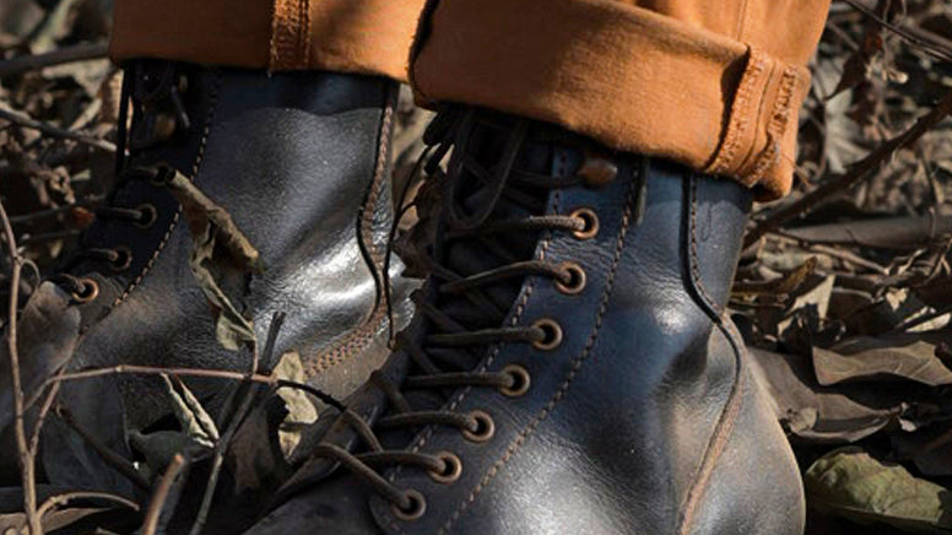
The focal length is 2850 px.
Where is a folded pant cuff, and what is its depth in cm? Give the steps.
Position in the image: (614, 75)
Opposite edges: (422, 20), (793, 127)
Size in the image = √((793 − 422)² + (127 − 20)²) = 386 px
Real size ≈ 13.4 cm
Depth = focal length × real size / size in the image = 2850 × 13.4 / 386 = 98.9 cm
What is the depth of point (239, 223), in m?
1.152
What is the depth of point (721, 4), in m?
0.993
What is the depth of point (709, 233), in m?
1.019
